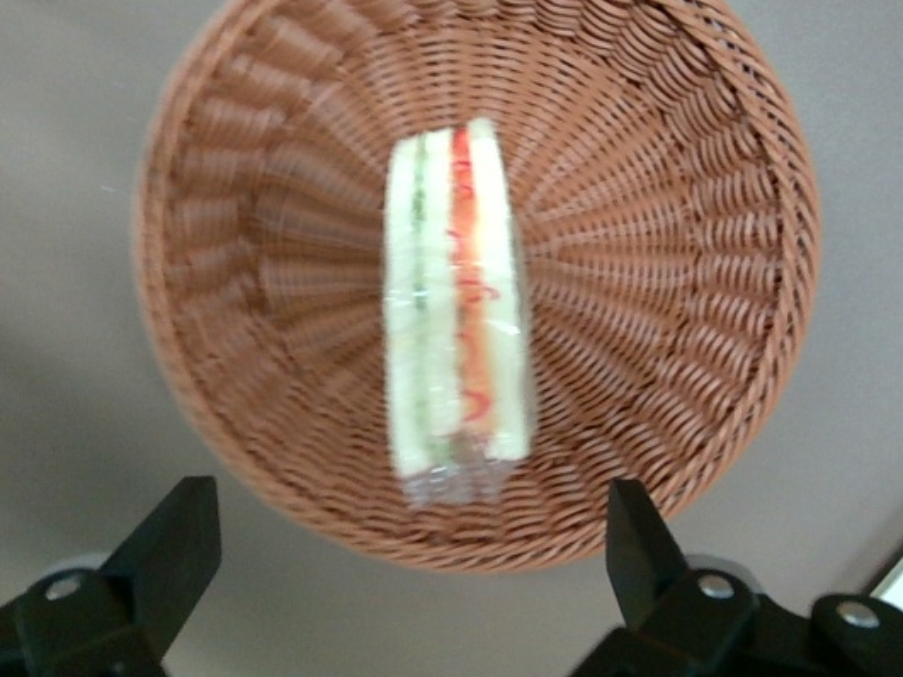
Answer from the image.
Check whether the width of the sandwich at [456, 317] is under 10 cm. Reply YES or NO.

YES

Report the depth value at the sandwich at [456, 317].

That's 239 mm.

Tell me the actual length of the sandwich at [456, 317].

It's 154 mm long.

